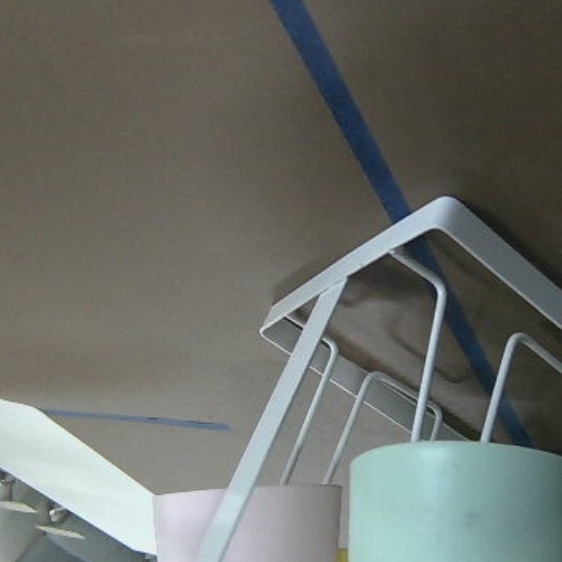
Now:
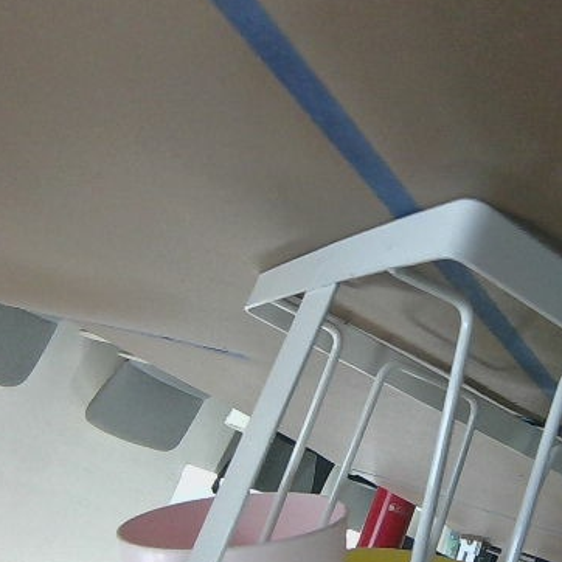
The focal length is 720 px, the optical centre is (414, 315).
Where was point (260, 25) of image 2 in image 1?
[329, 75]
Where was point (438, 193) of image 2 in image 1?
[424, 195]
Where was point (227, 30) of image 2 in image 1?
[306, 80]
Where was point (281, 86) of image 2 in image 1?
[332, 118]
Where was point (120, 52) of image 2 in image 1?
[225, 102]
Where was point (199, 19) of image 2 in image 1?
[290, 73]
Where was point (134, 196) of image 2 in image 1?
[186, 235]
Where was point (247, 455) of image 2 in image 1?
[281, 397]
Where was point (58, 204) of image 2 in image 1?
[111, 254]
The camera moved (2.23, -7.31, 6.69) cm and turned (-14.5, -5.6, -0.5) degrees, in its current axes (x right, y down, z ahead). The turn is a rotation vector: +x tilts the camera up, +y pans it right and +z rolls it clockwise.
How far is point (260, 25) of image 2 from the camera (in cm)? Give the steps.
Same point in image 1: (329, 75)
Lens distortion: small
Without the rotation = (329, 75) rotated by (14.5, 5.6, 0.5) degrees = (397, -149)
Shift in y = -149 - 25 = -174 px
Pixels from centre = -149 - 315 = -464 px
Depth = (focal length × move down - pixels from centre × move ahead) / shift = (720 × (-7.31) - (-464) × 6.69) / (-174) = (-5263.2 - (-3104.16)) / (-174) = -2159.04 / (-174) = 12.4 cm
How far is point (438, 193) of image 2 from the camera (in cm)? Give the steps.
Same point in image 1: (424, 195)
Lens distortion: small
Without the rotation = (424, 195) rotated by (14.5, 5.6, 0.5) degrees = (501, -6)
Shift in y = -6 - 193 = -199 px
Pixels from centre = -6 - 315 = -321 px
Depth = (focal length × move down - pixels from centre × move ahead) / shift = (720 × (-7.31) - (-321) × 6.69) / (-199) = (-5263.2 - (-2147.49)) / (-199) = -3115.71 / (-199) = 15.7 cm
